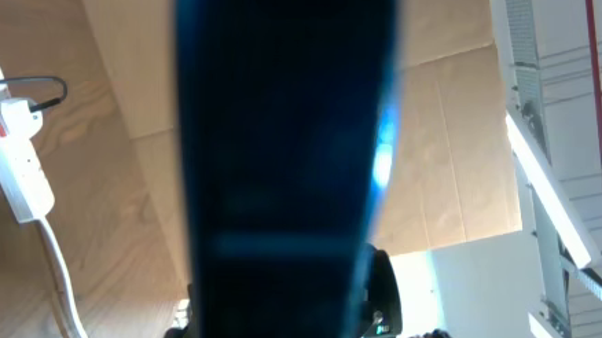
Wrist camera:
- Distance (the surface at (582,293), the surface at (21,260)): 3.963 meters
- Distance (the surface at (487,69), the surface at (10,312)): 0.891 meters
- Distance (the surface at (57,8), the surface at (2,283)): 0.506 meters
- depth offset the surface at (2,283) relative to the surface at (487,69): -0.423 meters
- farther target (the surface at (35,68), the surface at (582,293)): The surface at (582,293)
